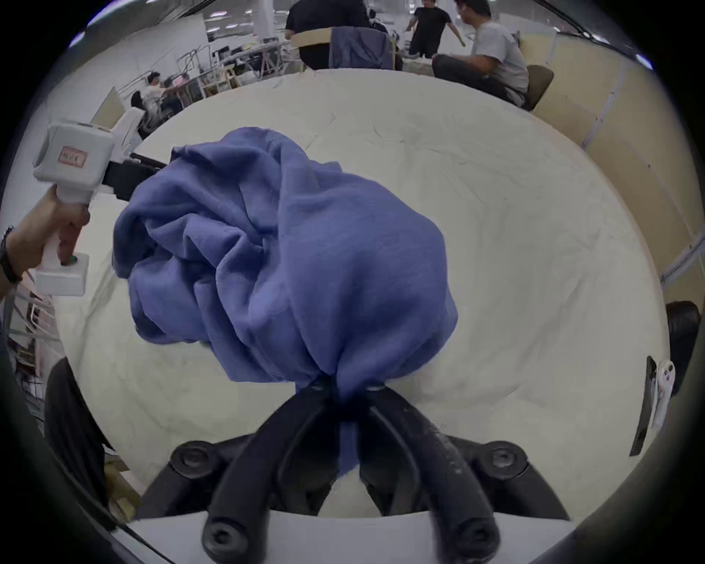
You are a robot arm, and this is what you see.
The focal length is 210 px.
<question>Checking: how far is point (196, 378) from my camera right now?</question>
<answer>4.1 inches</answer>
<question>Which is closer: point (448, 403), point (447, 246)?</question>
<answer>point (448, 403)</answer>
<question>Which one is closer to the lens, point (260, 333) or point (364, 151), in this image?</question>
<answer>point (260, 333)</answer>
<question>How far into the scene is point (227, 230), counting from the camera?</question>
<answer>3.9 inches</answer>
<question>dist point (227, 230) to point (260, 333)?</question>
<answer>2.3 inches</answer>
